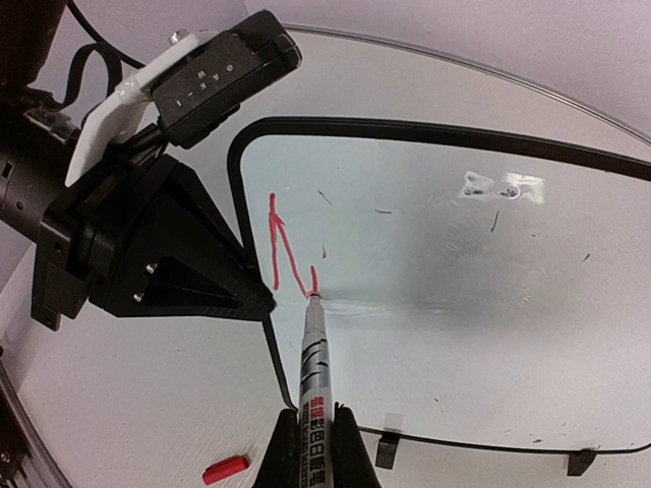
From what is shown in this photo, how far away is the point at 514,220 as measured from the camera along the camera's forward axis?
0.342 ft

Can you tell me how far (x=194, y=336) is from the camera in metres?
0.310

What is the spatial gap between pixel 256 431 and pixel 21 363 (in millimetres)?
348

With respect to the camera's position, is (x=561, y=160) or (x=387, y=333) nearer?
(x=561, y=160)

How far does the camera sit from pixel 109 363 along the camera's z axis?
31.1 centimetres

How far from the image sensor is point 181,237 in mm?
132

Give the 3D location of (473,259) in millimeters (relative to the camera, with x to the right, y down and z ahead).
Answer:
(56, 5, 119)

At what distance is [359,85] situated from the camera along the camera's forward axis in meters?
0.438

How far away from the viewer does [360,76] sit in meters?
0.448

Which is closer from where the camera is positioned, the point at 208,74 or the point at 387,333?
the point at 208,74

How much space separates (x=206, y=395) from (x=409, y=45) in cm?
54.9

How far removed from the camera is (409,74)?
1.426ft

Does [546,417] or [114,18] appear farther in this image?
[114,18]

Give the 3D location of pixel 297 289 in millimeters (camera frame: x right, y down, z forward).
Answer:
(-9, 19, 157)

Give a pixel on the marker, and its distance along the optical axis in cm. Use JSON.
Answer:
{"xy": [312, 356], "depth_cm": 11.2}

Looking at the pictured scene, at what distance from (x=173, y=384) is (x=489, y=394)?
0.264 metres

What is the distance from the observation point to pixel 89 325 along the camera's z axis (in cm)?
33.7

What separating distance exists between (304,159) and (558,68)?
18.63 inches
